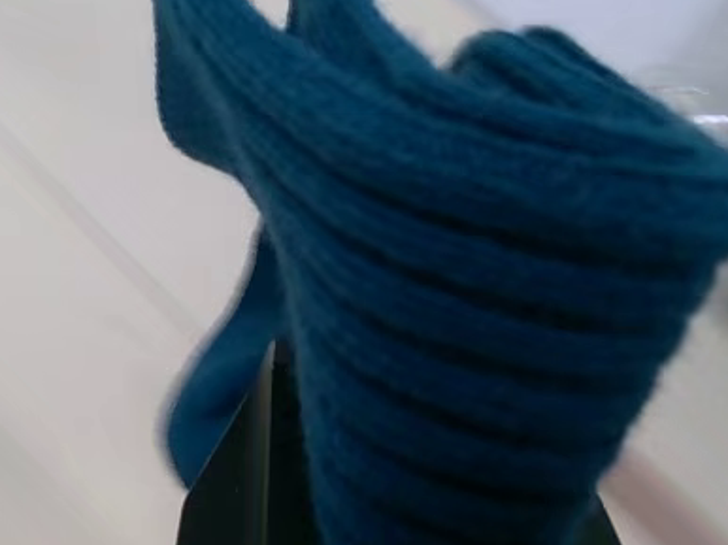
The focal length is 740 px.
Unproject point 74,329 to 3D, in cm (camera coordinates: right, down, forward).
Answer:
(-11.6, 2.3, 28.5)

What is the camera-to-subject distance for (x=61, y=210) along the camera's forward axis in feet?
1.036

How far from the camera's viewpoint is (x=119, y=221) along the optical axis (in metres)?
0.326

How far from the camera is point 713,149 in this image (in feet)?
0.219

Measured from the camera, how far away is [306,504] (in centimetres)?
6.4

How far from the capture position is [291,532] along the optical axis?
62mm

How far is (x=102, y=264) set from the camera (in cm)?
30.9

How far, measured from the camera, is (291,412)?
7.1 cm

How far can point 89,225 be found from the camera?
1.043ft

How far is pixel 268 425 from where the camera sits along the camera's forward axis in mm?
69

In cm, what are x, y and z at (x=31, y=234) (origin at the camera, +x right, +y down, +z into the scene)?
(-14.1, -1.6, 30.1)

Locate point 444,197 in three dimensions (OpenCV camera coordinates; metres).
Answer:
(0.006, -0.005, 0.055)
